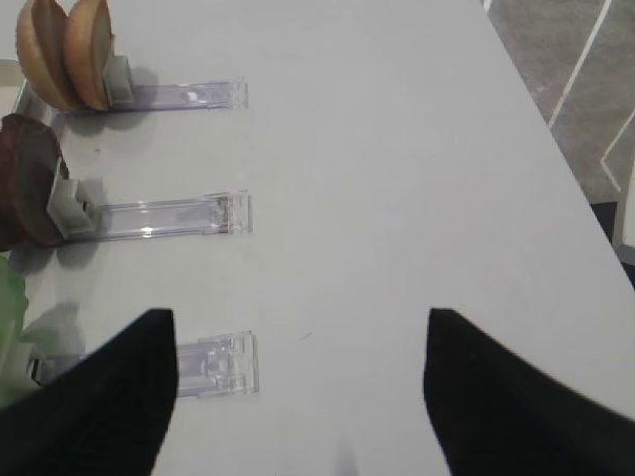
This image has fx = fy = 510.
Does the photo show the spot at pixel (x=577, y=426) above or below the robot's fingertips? In the photo, the spot at pixel (x=577, y=426) is below the robot's fingertips.
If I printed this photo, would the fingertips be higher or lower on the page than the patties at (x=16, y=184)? The fingertips are lower in the photo.
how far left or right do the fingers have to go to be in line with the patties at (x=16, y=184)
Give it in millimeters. From here, 159 mm to the left.
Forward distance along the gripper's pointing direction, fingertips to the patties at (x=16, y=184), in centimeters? It's 17.7 cm.
